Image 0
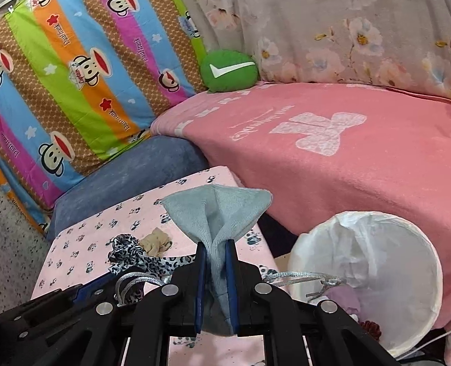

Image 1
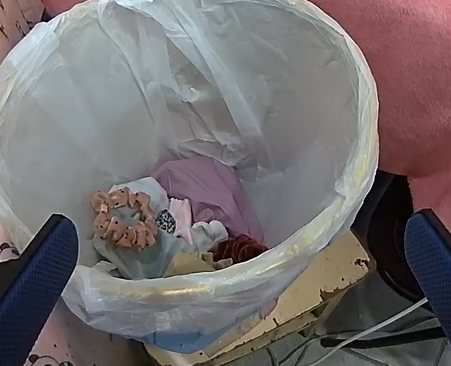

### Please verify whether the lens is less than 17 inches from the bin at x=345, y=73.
yes

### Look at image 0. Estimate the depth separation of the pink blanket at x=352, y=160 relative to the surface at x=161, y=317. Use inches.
12.6

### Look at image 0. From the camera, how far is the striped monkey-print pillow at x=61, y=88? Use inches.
27.3

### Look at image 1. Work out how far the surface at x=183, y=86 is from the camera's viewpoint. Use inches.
14.2

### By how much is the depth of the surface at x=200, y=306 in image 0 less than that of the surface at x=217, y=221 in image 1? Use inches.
12.7

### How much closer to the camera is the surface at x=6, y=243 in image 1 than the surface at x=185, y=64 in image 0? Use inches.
35.9

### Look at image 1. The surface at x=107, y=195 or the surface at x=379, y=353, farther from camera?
surface at x=379, y=353

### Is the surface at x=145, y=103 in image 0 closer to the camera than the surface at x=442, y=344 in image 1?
no

